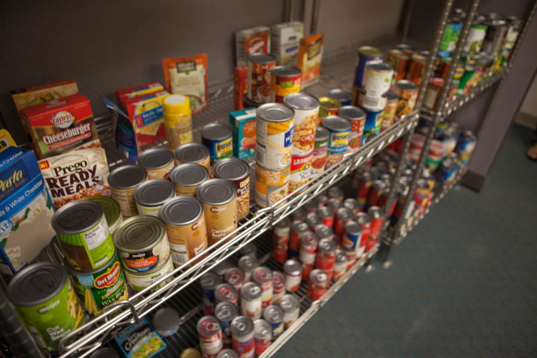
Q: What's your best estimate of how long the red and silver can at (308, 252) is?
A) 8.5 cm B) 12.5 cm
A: B
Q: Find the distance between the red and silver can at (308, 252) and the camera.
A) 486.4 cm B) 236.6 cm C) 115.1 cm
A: C
